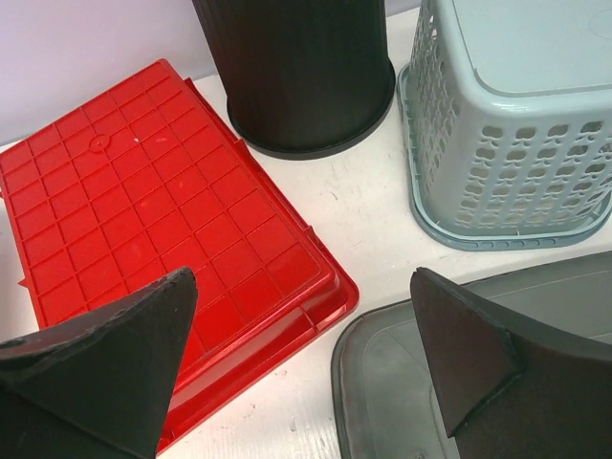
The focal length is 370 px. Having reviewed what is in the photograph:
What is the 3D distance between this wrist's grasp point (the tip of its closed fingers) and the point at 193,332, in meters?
0.21

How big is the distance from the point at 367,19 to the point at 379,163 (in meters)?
0.16

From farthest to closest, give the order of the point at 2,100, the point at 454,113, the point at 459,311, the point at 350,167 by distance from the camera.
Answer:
the point at 2,100
the point at 350,167
the point at 454,113
the point at 459,311

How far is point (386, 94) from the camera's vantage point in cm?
47.4

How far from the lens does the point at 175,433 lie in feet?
1.16

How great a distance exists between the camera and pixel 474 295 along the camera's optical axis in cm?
11.1

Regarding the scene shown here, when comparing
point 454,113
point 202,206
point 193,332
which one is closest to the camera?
point 454,113

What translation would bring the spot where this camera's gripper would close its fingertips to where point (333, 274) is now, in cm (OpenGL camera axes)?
(2.4, -2.0, -17.9)

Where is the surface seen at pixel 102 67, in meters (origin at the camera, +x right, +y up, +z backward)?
(-0.303, 0.244, -0.545)

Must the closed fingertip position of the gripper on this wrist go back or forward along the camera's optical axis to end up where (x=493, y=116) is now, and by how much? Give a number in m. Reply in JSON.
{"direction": "forward", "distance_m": 0.113}

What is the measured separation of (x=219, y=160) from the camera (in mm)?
402

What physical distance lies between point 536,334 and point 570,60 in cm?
26.5

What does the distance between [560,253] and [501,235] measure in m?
0.06

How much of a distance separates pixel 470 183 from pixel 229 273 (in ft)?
0.76

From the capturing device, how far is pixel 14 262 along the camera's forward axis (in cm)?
48.1

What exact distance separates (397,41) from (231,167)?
33.7 cm

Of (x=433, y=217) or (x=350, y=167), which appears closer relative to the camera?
(x=433, y=217)

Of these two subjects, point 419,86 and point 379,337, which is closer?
point 379,337

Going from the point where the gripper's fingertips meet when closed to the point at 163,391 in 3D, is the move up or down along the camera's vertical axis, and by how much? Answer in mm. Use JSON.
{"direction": "down", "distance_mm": 32}

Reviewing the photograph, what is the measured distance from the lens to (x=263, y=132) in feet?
1.52

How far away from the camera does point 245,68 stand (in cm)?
37.8

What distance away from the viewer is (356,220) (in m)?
0.43

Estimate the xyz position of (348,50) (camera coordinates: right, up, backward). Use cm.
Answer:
(4.1, 18.1, -36.7)

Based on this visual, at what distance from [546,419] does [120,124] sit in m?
0.50

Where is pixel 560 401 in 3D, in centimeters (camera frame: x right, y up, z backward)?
(4.3, -2.9, -6.3)

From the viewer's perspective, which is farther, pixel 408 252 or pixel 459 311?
pixel 408 252

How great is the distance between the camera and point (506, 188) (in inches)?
12.81
